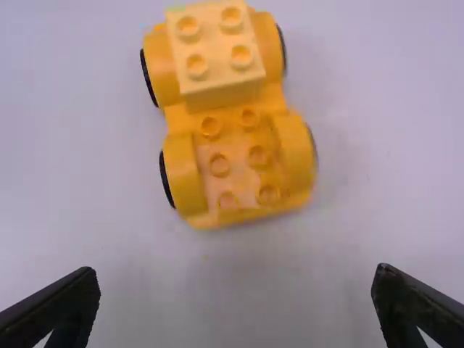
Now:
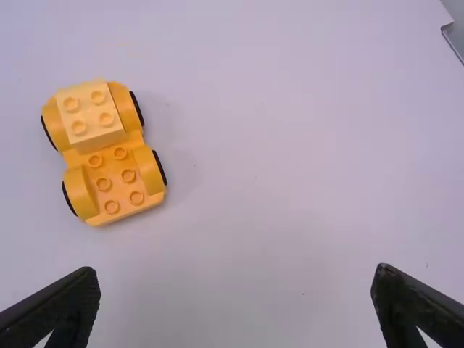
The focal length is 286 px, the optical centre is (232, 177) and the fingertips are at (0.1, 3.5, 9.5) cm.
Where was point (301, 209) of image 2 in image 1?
out of view
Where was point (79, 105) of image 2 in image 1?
[201, 30]
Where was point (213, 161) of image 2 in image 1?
[380, 147]
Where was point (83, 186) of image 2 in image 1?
[189, 165]
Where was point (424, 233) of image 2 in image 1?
out of view
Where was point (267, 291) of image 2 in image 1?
out of view
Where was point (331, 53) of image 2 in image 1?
out of view
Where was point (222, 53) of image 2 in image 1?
out of view
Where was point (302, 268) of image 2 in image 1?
out of view
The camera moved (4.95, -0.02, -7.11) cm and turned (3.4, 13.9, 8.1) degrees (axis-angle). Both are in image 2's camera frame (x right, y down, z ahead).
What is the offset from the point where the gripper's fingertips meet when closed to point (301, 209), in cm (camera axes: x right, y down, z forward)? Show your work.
Match in image 1: out of view, so can't triangulate
Depth by eye ≈ 22.5 cm
Right of the camera = (x − centre x) × depth / focal length = (301 − 232) × 22.5 / 286 = 5.4 cm
Down from the camera = (y − centre y) × depth / focal length = (209 − 177) × 22.5 / 286 = 2.5 cm
From the fingertips = (right, down, depth) − fingertips = (5.4, 2.5, 22.5) − (0.1, 3.5, 9.5) = (5.3, -1.0, 13.0) cm
Between the fingers? no
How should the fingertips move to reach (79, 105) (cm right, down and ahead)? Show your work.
Match in image 1: (201, 30)
Lens distortion: small
Corrected for the turn = (201, 30) rotated by (-3.4, -13.9, -8.1) degrees = (109, 53)
Shift in y = 53 − 105 = -52 px
Pixels from centre = 53 − 177 = -124 px
Depth = (focal length × move down − pixels from centre × move ahead) / shift = (286 × (-0.02) − (-124) × (-7.11)) / (-52) = (-5.72 − 881.64) / (-52) = -887.36 / (-52) = 17.1 cm
Right of the camera ≈ -9.3 cm
Down from the camera ≈ -4.4 cm
From the fingertips = (right, down, depth) − fingertips = (-9.3, -4.4, 17.1) − (0.1, 3.5, 9.5) = (-9.4, -7.9, 7.6) cm
Between the fingers? no
